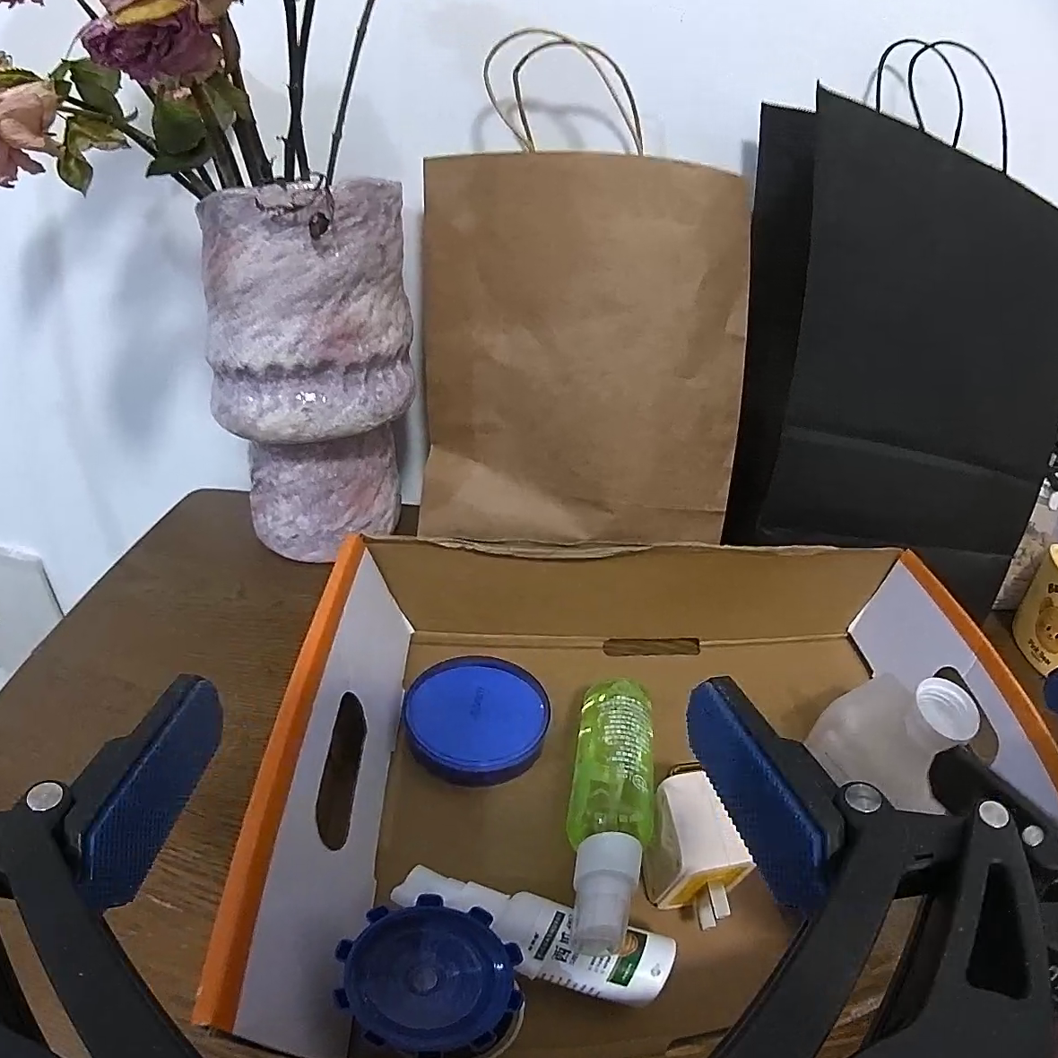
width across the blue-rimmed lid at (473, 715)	6.4 centimetres.
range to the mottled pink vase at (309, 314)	26.5 centimetres.
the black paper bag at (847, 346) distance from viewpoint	23.2 centimetres.
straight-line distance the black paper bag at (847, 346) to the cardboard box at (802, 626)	16.5 centimetres.
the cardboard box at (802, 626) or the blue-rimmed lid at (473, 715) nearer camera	The blue-rimmed lid.
